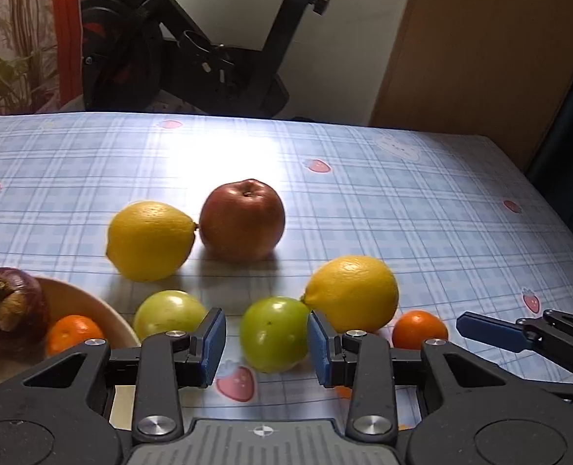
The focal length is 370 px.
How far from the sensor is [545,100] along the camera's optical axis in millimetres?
484

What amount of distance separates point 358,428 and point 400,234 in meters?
0.296

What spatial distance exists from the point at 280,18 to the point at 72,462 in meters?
0.967

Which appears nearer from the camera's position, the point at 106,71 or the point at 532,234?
the point at 532,234

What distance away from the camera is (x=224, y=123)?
0.428 m

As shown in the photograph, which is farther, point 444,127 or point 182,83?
point 182,83

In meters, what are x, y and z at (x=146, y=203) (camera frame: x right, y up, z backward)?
(-0.095, 0.020, -0.235)

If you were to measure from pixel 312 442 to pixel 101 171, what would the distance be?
1.130 feet

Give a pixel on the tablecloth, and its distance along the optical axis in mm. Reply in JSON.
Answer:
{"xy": [418, 203], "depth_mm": 378}

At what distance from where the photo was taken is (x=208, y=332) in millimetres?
118

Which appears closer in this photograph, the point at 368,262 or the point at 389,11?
the point at 368,262

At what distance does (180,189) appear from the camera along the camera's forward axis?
12.97 inches

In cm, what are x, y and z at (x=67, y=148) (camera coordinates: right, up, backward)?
(-24.2, 9.4, -34.5)

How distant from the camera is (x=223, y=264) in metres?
0.278

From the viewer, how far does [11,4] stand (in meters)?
0.561

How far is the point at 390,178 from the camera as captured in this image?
0.403 m

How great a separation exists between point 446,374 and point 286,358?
137 millimetres

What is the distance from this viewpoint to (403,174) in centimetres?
41.4
